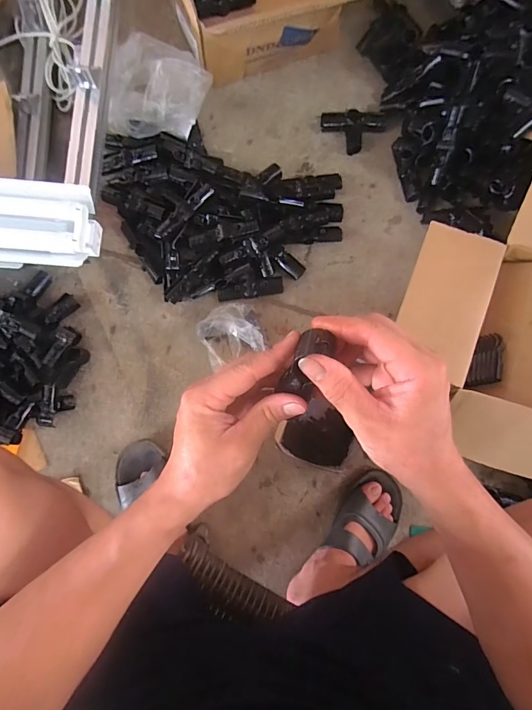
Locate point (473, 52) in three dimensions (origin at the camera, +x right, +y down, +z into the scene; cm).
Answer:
(40.2, -58.5, 75.0)

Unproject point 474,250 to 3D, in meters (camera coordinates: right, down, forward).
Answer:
(0.358, -0.178, 0.656)

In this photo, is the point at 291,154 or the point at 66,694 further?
the point at 291,154

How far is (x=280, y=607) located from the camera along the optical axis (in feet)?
1.671

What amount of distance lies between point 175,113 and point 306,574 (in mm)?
888

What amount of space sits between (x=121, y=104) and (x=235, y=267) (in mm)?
385

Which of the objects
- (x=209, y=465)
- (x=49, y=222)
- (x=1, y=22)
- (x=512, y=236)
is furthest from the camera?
(x=1, y=22)

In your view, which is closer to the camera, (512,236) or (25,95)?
(512,236)

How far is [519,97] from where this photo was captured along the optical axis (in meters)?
0.734

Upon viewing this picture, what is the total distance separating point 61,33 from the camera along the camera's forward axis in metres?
0.852

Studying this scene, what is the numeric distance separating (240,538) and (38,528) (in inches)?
16.84

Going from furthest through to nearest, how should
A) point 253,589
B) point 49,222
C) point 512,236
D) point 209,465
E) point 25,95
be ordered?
point 25,95 → point 512,236 → point 49,222 → point 253,589 → point 209,465

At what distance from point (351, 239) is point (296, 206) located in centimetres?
13.6

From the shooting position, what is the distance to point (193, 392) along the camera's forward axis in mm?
298

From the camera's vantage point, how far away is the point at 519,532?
0.281 meters

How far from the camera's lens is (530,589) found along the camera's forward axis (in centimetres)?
26.4

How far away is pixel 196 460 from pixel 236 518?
47.5cm

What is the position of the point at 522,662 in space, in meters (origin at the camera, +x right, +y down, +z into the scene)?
(0.182, 0.219, 0.265)

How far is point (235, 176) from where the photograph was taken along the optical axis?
78.8 centimetres

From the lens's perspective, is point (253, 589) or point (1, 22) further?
point (1, 22)

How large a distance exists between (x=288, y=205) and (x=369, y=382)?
1.750 ft

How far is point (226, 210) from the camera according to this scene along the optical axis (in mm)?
766

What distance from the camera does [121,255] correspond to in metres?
0.779
